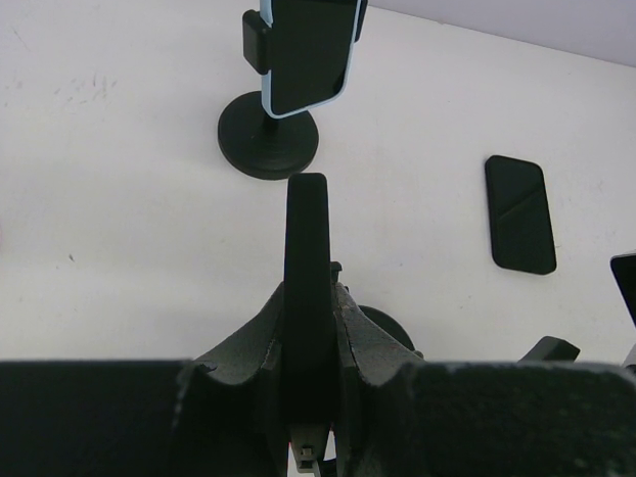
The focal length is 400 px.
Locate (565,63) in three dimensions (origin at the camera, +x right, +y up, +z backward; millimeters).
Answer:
(388, 274, -626)

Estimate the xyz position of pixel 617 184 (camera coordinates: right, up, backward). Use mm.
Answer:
(408, 74, -543)

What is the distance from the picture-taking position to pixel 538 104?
574 mm

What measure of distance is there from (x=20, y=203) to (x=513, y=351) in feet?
1.655

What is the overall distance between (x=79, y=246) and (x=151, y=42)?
265 millimetres

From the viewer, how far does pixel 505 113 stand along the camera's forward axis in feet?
1.811

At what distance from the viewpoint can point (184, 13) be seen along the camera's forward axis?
19.80 inches

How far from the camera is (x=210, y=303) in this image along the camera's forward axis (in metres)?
0.368

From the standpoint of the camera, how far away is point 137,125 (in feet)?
1.398

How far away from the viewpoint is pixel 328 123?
1.580 ft

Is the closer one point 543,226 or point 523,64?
point 543,226

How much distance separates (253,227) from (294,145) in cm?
10.4

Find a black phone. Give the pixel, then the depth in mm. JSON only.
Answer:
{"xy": [520, 215], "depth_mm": 476}

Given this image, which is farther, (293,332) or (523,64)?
(523,64)

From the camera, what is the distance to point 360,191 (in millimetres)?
452

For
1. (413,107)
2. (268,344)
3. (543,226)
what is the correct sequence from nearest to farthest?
(268,344)
(543,226)
(413,107)

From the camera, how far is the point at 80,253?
0.362 meters

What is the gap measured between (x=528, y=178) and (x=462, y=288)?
0.183 m
